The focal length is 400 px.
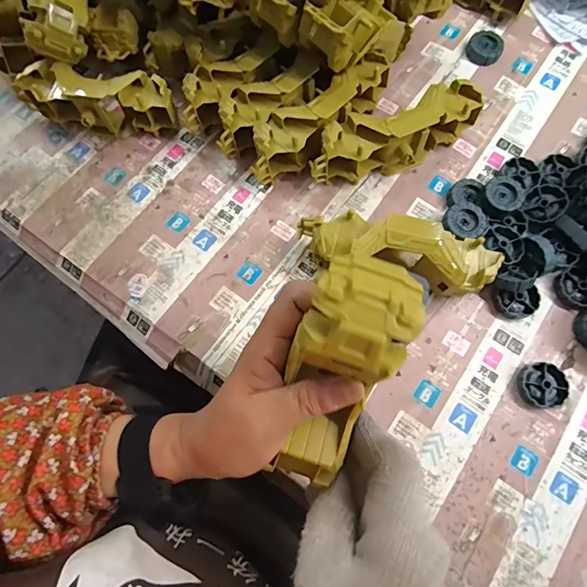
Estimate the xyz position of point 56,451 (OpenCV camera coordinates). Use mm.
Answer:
(-150, 100, 252)

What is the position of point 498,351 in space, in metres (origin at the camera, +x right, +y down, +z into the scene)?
(0.190, 0.054, 0.367)

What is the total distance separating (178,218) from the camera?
414 millimetres

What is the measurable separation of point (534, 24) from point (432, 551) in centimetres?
56.5

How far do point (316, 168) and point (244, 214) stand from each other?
8.8cm

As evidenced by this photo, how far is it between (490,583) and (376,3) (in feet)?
1.696

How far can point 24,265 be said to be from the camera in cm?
122.0

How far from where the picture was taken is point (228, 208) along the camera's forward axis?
414 millimetres

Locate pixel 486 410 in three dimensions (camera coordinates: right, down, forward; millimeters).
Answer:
(171, 104, 352)

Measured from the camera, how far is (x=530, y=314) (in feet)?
1.204

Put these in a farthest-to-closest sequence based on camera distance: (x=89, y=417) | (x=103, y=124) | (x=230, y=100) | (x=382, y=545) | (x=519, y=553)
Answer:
(x=103, y=124) → (x=230, y=100) → (x=519, y=553) → (x=89, y=417) → (x=382, y=545)

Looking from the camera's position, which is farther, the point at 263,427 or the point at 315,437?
the point at 315,437

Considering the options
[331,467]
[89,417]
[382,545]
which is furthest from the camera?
[89,417]

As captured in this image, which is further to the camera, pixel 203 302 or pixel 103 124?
pixel 103 124

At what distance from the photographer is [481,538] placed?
323 millimetres

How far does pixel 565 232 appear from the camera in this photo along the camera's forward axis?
36.4 cm

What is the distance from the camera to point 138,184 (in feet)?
1.408

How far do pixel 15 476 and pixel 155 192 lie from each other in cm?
28.7

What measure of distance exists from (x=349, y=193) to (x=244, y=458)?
0.926ft

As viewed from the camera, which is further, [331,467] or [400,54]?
[400,54]

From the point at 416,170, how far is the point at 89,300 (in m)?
0.366

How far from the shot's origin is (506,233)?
0.372 m

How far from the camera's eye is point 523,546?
0.321 m
